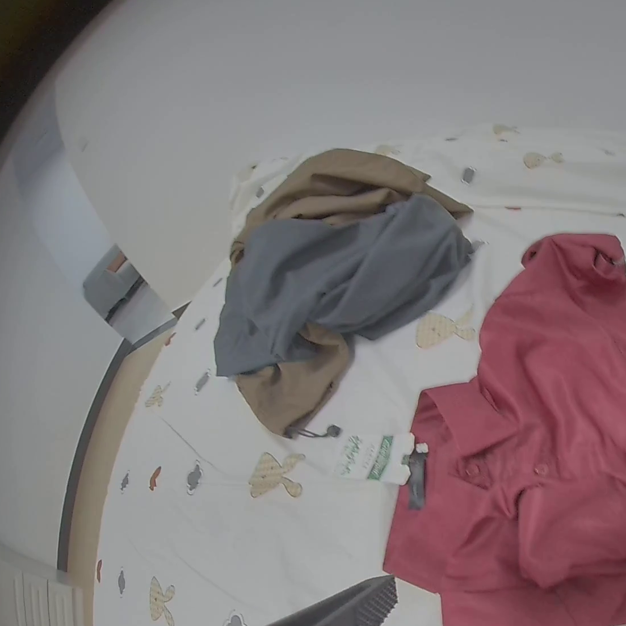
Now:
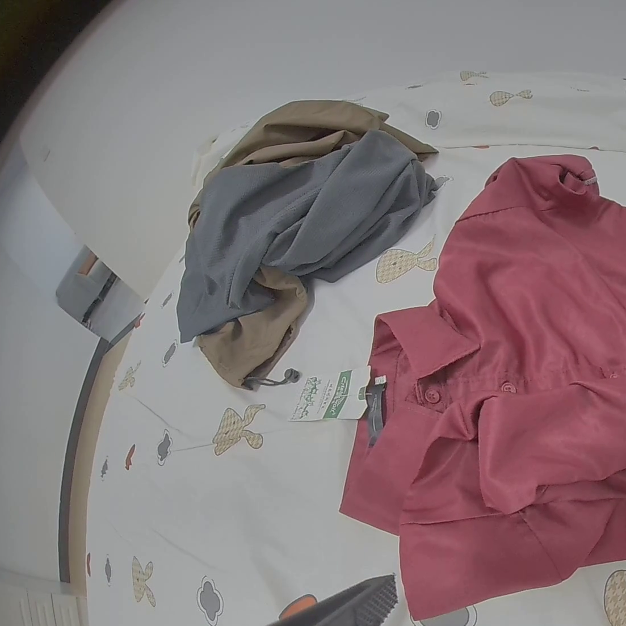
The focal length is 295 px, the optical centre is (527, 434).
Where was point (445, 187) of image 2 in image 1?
[481, 252]
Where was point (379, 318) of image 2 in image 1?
[425, 392]
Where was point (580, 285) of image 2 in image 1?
[607, 368]
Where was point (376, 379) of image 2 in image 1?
[418, 447]
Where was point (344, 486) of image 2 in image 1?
[386, 546]
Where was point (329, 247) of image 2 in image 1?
[374, 309]
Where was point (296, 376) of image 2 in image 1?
[337, 432]
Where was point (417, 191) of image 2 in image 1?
[456, 257]
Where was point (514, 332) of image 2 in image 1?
[548, 414]
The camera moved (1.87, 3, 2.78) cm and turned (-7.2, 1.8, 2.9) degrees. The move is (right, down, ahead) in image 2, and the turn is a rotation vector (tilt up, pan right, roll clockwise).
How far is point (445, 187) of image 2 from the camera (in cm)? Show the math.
Same point in image 1: (481, 252)
Lens distortion: too large to triangulate
Depth ≈ 33.4 cm
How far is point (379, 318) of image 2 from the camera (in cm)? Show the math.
Same point in image 1: (425, 392)
Lens distortion: too large to triangulate
Depth ≈ 22.0 cm
